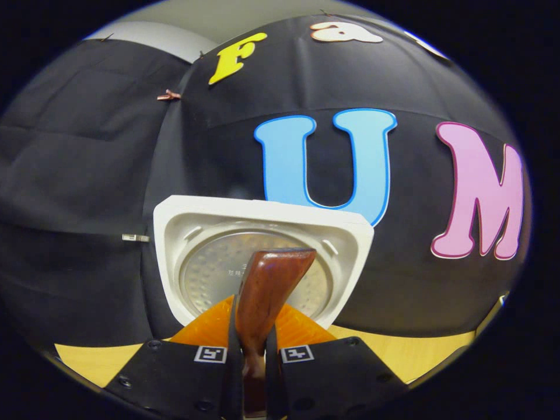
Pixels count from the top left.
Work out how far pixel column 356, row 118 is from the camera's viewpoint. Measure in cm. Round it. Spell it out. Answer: Thirty-one centimetres.
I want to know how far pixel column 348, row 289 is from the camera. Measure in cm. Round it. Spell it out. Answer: Eighteen centimetres.
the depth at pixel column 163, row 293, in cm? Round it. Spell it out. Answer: Fifty-three centimetres.
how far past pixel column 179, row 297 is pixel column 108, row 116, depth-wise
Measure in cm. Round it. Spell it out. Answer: Twenty-four centimetres.
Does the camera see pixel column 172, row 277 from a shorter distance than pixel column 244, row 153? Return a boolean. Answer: True
